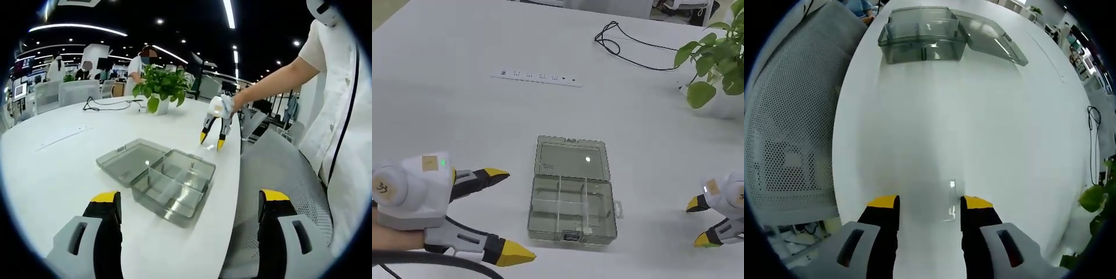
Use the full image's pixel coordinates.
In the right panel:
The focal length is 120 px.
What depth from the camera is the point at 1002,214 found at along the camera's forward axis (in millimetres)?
114

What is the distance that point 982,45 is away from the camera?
4.66 inches

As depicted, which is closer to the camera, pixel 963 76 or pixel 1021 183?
pixel 1021 183

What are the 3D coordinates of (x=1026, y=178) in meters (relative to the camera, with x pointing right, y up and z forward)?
(0.129, -0.048, 0.122)

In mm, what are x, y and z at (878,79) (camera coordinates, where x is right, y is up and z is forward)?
(-73, 88, 145)

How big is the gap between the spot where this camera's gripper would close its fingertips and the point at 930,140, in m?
0.064

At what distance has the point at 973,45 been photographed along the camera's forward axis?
0.385 ft

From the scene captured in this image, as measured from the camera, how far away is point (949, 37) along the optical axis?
106mm

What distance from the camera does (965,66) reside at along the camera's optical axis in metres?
0.151

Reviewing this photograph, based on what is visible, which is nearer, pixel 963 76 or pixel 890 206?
pixel 890 206

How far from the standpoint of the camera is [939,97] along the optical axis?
0.140m

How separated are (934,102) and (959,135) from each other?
0.156ft

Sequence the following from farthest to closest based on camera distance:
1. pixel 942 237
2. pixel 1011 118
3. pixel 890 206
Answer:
pixel 1011 118 > pixel 942 237 > pixel 890 206

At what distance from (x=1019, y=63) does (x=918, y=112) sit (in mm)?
186

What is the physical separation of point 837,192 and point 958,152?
0.161 meters

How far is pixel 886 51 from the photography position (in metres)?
0.119

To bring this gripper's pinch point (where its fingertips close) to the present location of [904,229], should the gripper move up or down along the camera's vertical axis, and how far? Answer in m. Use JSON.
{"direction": "down", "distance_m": 0.037}

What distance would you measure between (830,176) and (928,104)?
162 mm

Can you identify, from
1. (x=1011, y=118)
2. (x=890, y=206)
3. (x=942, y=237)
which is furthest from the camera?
(x=1011, y=118)

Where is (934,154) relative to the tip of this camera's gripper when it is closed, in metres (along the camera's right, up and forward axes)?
(0.001, 0.049, 0.002)

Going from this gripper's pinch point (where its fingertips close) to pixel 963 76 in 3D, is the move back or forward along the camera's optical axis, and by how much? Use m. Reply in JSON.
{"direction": "forward", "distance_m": 0.021}

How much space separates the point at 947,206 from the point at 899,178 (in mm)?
59

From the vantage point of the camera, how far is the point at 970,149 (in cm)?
12.9

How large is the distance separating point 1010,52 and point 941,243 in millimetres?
307

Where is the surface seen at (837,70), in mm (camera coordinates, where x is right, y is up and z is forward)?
(-173, 132, 150)

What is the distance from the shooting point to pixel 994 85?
5.74 inches
